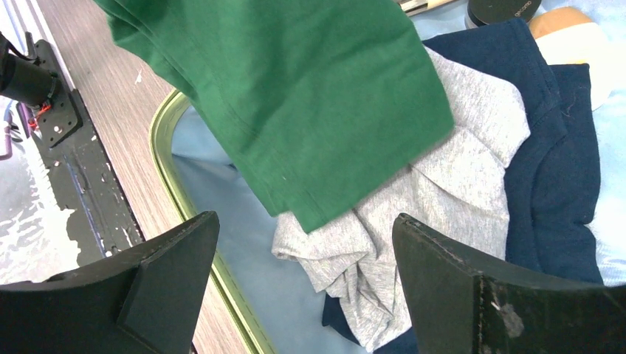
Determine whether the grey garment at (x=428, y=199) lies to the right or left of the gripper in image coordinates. Right
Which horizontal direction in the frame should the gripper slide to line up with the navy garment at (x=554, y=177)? Right
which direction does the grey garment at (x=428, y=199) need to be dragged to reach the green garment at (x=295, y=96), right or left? Left
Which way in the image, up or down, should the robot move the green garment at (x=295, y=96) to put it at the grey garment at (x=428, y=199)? Down
